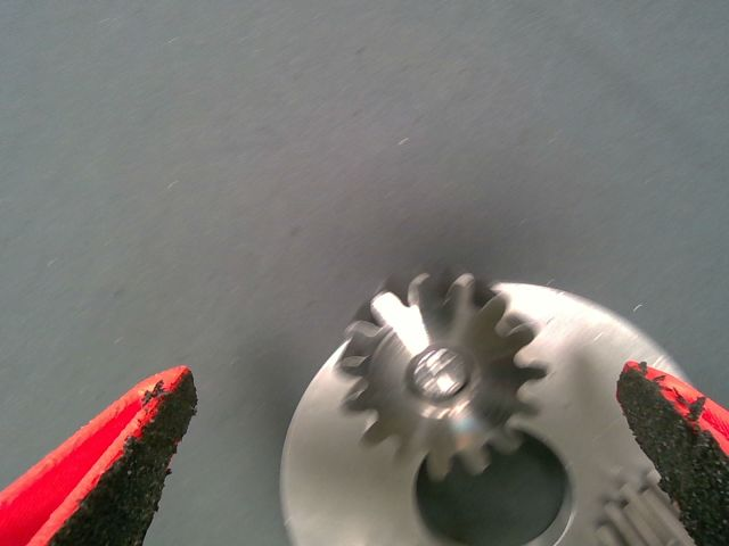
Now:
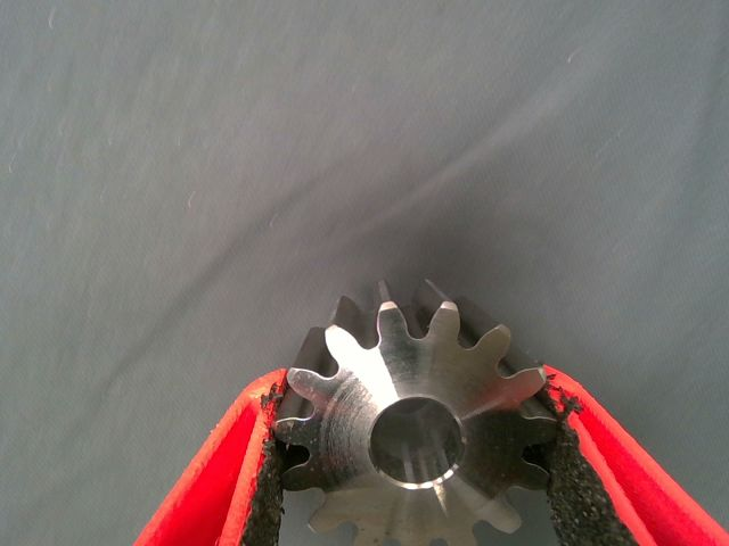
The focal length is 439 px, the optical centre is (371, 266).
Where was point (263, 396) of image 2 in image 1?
on the gripper
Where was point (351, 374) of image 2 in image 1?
moved
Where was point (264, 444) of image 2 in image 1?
on the gripper
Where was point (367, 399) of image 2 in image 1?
moved
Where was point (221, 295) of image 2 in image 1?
out of view
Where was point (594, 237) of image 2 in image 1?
out of view
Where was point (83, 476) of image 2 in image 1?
out of view
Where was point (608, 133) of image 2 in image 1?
out of view
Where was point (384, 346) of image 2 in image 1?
moved
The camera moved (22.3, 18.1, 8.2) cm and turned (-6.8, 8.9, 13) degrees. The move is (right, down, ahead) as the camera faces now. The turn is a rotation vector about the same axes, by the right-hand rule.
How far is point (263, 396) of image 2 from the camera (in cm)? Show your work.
In image 1: it moves with the camera, so can't triangulate
Depth by eye ≈ 7.7 cm
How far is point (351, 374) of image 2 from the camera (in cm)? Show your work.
In image 1: it moved, so can't triangulate
Depth by eye ≈ 7.3 cm
